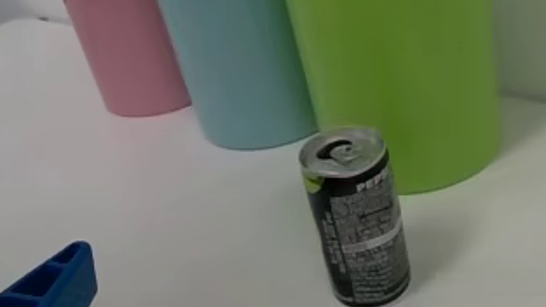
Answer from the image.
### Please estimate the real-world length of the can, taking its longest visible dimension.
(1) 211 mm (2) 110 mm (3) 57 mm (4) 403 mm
(2) 110 mm

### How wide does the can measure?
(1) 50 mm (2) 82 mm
(1) 50 mm

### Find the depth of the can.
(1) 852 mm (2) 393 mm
(2) 393 mm

